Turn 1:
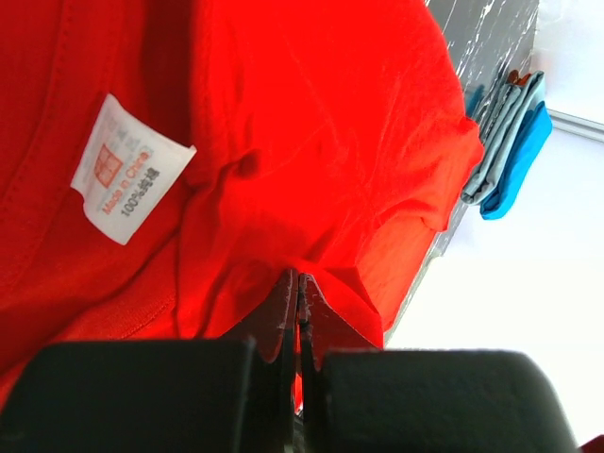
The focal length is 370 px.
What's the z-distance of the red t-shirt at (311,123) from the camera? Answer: The camera sees the red t-shirt at (311,123) at a depth of 143 mm.
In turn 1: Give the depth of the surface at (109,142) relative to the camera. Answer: The surface at (109,142) is at a depth of 82 mm.
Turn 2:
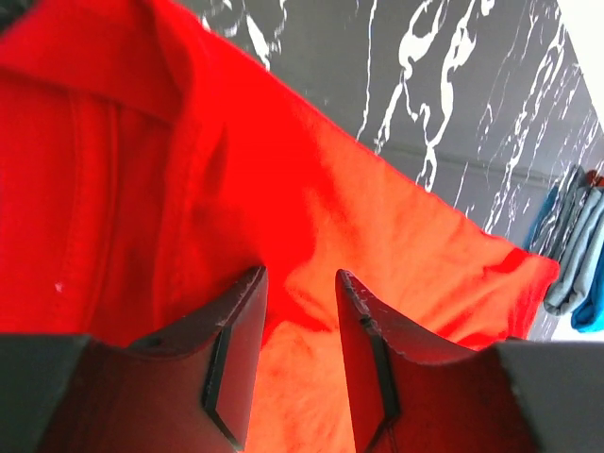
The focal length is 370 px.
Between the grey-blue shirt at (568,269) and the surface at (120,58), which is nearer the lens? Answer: Looking at the surface at (120,58) and the grey-blue shirt at (568,269), the camera sits closer to the surface at (120,58).
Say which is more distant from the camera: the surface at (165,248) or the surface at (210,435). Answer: Between the surface at (165,248) and the surface at (210,435), the object deeper in the scene is the surface at (165,248).
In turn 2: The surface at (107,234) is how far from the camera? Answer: The surface at (107,234) has a depth from the camera of 107 mm.
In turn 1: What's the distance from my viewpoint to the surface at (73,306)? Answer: The camera sees the surface at (73,306) at a depth of 105 mm.
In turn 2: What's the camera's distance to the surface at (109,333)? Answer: The distance from the camera to the surface at (109,333) is 114 mm.
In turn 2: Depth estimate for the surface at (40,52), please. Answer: The estimated depth of the surface at (40,52) from the camera is 85 mm.
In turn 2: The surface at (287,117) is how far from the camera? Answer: The distance from the camera to the surface at (287,117) is 131 mm.
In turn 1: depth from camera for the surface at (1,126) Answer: The surface at (1,126) lies at roughly 74 mm from the camera.
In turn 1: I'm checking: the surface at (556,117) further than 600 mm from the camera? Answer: yes
